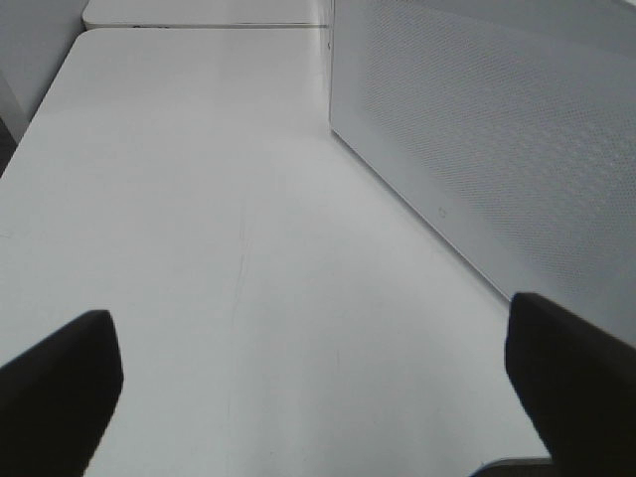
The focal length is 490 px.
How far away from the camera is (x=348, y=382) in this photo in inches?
14.15

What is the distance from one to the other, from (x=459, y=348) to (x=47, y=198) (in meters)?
0.40

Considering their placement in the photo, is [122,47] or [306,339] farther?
[122,47]

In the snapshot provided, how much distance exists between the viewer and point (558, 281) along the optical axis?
34.4 cm

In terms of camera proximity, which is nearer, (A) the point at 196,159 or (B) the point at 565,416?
(B) the point at 565,416

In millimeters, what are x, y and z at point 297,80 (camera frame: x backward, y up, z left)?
(-613, 169, 23)

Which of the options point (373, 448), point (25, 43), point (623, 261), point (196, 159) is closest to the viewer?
point (623, 261)

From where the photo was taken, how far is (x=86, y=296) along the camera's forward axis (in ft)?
1.33

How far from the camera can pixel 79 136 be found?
1.775ft

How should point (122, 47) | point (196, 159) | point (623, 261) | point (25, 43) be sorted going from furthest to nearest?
1. point (122, 47)
2. point (25, 43)
3. point (196, 159)
4. point (623, 261)

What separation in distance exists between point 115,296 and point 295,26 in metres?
0.47

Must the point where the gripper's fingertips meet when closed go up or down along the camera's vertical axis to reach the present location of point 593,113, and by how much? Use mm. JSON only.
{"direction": "up", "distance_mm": 89}

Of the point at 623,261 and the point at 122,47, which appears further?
the point at 122,47

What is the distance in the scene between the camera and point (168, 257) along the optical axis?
43.3 centimetres

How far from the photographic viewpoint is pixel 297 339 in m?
0.38

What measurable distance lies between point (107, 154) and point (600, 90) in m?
0.45

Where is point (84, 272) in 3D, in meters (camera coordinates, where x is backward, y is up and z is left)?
(-0.422, -0.048, 0.197)

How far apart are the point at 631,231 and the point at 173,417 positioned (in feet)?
1.03

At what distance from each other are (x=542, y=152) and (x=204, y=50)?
485mm

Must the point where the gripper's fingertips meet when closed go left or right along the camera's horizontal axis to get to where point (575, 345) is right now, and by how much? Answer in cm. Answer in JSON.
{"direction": "right", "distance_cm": 5.0}

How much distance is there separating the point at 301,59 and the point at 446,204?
32.6cm

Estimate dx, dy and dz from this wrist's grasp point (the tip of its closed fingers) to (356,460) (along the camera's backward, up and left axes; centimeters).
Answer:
(-20.4, -12.8, -2.6)

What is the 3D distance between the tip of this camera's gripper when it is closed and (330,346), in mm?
266

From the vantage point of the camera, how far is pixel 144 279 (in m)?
0.42

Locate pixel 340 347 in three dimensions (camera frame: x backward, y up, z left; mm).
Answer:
(-377, -100, -19)

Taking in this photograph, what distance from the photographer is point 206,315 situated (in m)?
0.40

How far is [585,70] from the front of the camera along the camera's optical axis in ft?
0.89
